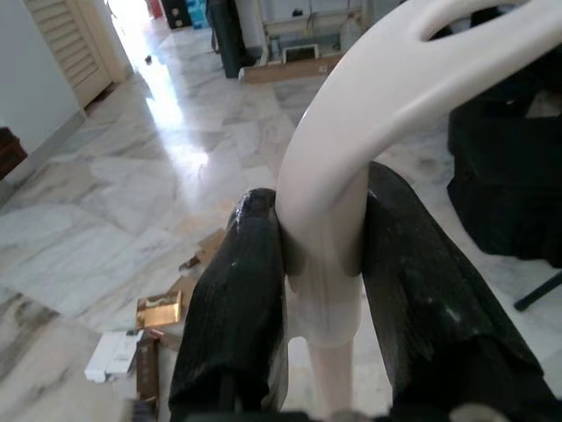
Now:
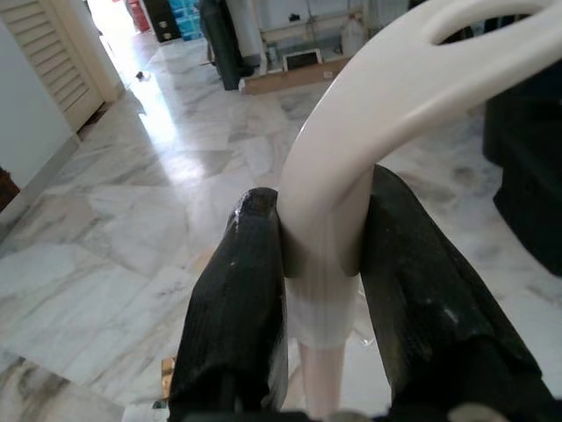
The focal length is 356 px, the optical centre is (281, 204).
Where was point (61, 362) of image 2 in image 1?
[53, 299]
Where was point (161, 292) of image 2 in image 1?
[145, 248]
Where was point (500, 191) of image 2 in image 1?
[453, 180]
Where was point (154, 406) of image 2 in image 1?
[128, 333]
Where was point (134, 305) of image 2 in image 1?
[120, 257]
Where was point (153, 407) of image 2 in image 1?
[126, 334]
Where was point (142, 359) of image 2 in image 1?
[122, 299]
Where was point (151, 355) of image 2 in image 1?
[130, 297]
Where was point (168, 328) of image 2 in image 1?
[147, 276]
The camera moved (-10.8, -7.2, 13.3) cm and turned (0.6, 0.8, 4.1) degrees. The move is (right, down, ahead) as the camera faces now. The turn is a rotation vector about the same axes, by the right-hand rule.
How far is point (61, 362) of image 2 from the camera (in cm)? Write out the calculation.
In image 1: (53, 299)
Lens distortion: small
Without the rotation = (53, 299) rotated by (-0.6, -0.8, -4.1) degrees = (53, 320)
Parallax in y = 320 - 362 = -42 px
Pixels from centre = 320 - 204 = 116 px
Depth = (focal length * move down - pixels from centre * move ahead) / parallax = (356 * (-7.2) - 116 * 13.3) / (-42) = (-2563.2 - 1542.8) / (-42) = -4106 / (-42) = 97.8 cm
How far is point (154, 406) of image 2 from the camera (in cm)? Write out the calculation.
In image 1: (128, 333)
Lens distortion: small
Without the rotation = (128, 333) rotated by (-0.6, -0.8, -4.1) degrees = (131, 349)
Parallax in y = 349 - 406 = -57 px
Pixels from centre = 349 - 204 = 145 px
Depth = (focal length * move down - pixels from centre * move ahead) / parallax = (356 * (-7.2) - 145 * 13.3) / (-57) = (-2563.2 - 1928.5) / (-57) = -4491.7 / (-57) = 78.8 cm
